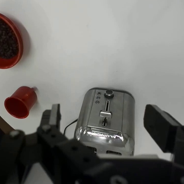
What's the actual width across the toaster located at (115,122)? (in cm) ~14.7 cm
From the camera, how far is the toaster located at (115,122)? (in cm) ~46.4 cm
